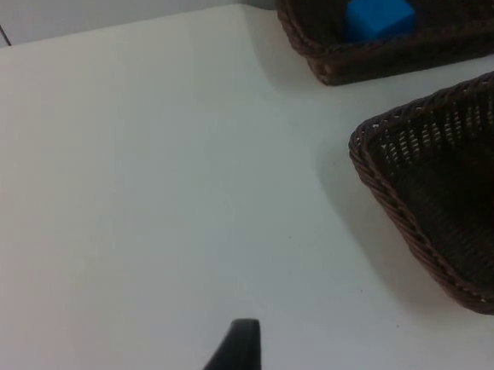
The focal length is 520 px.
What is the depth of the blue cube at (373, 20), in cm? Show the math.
True span ≈ 7.0 cm
Edges: (345, 20), (415, 20)
Span in pixels = 415 - 345 = 70 px
Distance = focal length × true span / span in pixels = 520 × 7.0 / 70 = 52.0 cm
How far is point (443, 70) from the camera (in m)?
0.575
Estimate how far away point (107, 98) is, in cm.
56.2
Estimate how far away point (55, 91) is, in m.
0.567
